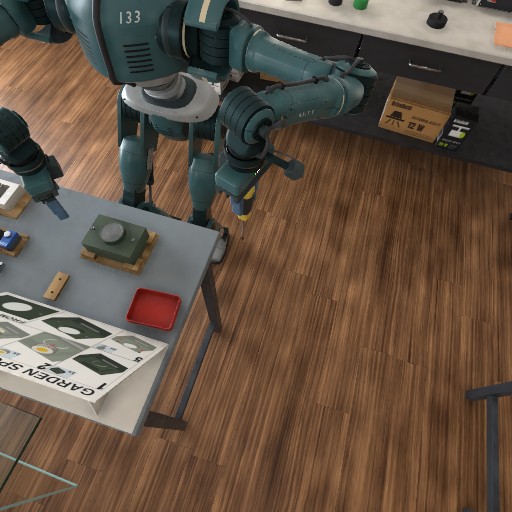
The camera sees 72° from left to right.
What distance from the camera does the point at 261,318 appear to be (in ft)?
5.51

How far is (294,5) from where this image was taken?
138.7 cm

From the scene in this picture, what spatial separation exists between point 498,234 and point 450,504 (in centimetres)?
136.3

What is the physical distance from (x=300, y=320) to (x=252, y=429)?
519 millimetres

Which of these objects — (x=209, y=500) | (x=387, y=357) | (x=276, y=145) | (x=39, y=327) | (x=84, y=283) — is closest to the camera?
(x=39, y=327)

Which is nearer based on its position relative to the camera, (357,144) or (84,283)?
(84,283)

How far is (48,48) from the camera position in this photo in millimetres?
2528

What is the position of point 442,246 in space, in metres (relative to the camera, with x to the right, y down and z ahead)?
(1.006, -0.051, 1.901)

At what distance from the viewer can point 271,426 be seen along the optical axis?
57.82 inches

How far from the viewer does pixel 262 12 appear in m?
1.42

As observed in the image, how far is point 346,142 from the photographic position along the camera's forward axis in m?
2.22

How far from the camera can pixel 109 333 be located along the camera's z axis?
2.547 feet

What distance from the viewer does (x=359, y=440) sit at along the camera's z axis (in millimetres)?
1458

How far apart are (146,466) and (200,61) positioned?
143.2 cm

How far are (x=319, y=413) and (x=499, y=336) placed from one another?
956 mm

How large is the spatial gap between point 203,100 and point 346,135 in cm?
141.3

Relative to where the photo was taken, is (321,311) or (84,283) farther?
(321,311)

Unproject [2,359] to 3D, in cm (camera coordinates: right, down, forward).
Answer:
(-39.8, 16.3, 55.4)

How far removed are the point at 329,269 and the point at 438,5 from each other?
1205mm

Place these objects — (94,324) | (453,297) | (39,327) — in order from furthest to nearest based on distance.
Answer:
1. (453,297)
2. (94,324)
3. (39,327)

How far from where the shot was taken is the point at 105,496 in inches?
52.64

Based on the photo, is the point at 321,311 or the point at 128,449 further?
the point at 321,311

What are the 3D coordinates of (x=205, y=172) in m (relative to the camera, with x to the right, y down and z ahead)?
(-0.172, -0.284, 1.200)
